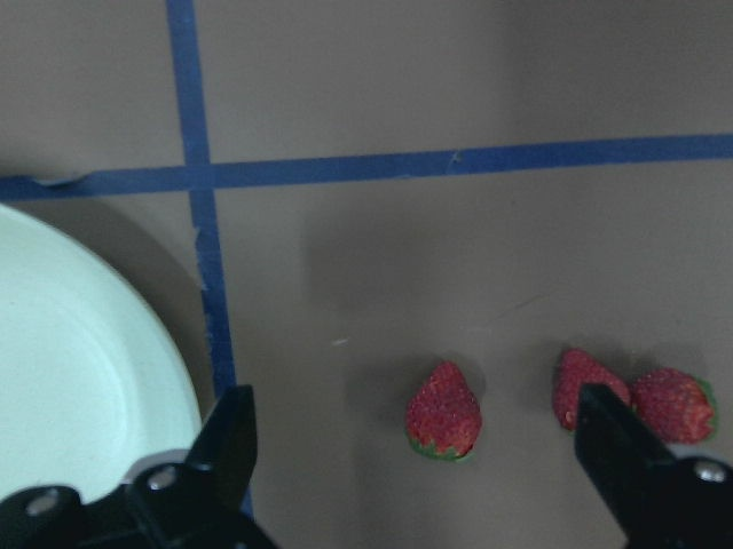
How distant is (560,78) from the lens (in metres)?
0.20

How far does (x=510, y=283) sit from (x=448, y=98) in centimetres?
7.8

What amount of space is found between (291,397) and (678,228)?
176 mm

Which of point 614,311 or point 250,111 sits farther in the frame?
point 614,311

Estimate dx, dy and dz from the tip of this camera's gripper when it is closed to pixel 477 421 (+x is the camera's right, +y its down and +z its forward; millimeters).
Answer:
(29, 21, 56)

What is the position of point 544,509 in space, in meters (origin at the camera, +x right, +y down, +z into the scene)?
(0.080, 0.112, 0.253)

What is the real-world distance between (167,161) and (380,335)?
0.357 ft

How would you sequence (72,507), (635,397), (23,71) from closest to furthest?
(72,507) → (23,71) → (635,397)

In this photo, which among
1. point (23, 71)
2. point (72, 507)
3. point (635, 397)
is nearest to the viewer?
point (72, 507)

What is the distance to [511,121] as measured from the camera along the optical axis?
0.672 feet

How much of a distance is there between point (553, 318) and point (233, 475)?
0.15 m

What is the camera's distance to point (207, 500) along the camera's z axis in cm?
9.9

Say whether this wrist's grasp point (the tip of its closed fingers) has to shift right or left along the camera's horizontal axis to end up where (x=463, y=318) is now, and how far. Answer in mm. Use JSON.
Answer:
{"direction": "right", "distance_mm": 25}

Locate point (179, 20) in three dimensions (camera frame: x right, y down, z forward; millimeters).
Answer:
(-71, -91, 192)

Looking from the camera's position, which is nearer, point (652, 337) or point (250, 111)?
point (250, 111)

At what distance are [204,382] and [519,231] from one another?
0.478 ft

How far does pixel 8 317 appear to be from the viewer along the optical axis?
211 mm

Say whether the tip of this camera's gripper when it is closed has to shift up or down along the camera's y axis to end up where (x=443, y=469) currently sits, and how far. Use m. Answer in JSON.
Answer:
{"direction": "down", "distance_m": 0.052}

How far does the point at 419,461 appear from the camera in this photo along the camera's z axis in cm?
24.4

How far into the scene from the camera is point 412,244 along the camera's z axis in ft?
0.71

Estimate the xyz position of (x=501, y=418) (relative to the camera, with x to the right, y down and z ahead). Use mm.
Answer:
(56, 65, 239)

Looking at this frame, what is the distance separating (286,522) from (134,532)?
175 millimetres

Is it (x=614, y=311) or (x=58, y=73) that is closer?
(x=58, y=73)

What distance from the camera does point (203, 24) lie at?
0.19 meters

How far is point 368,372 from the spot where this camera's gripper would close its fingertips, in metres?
0.07

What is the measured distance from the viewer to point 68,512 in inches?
3.63

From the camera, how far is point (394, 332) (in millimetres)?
226
